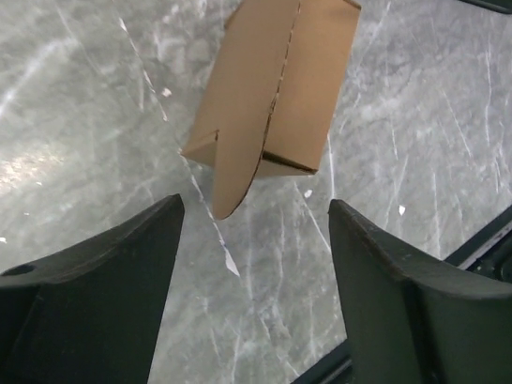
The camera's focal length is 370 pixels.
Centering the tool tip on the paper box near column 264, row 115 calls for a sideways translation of 0.4 cm to the right.
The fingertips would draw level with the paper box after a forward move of 2.2 cm.
